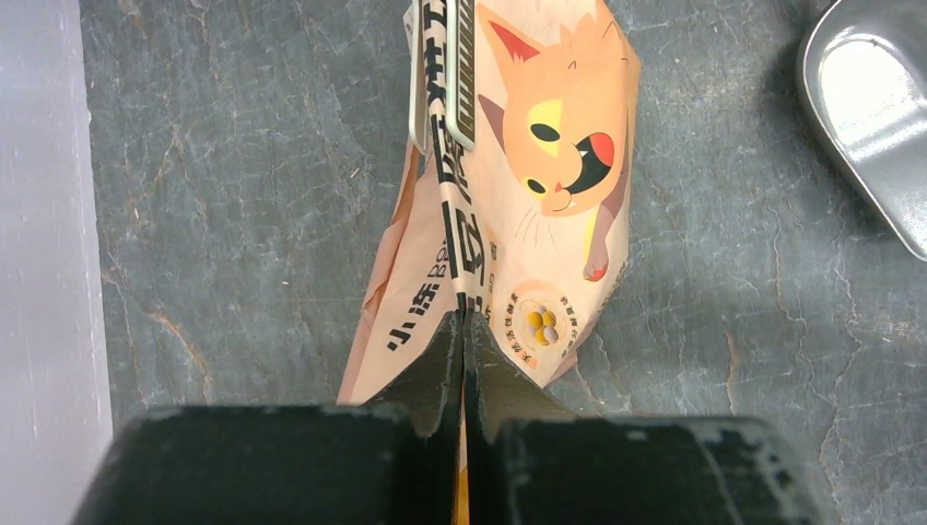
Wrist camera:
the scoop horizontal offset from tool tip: right 216 mm
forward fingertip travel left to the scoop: 171 mm
